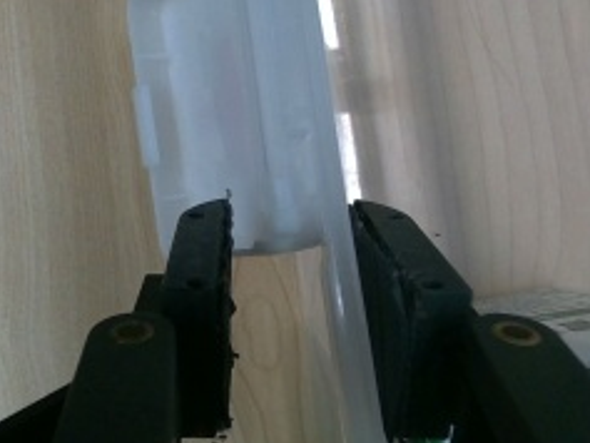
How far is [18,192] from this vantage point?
0.564 ft

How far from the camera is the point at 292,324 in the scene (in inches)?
7.13

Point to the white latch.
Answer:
(240,73)

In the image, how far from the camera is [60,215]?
173 mm

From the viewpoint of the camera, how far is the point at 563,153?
19.3 cm

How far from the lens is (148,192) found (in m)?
0.177

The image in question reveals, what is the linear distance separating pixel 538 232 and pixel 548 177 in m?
0.019

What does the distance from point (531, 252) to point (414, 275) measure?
5.07 inches

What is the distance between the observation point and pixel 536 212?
191mm

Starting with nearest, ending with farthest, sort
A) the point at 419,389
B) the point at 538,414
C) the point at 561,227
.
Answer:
the point at 538,414
the point at 419,389
the point at 561,227

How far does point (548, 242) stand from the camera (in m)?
0.192

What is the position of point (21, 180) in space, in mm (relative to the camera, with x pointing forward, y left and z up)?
(172, 91, 14)

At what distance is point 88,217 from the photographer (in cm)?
17.4

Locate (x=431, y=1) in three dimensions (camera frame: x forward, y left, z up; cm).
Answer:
(19.0, -4.7, 7.6)

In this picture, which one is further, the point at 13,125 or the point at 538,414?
the point at 13,125

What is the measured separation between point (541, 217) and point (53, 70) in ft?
0.565

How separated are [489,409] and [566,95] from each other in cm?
16.1

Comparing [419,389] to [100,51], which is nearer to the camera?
[419,389]
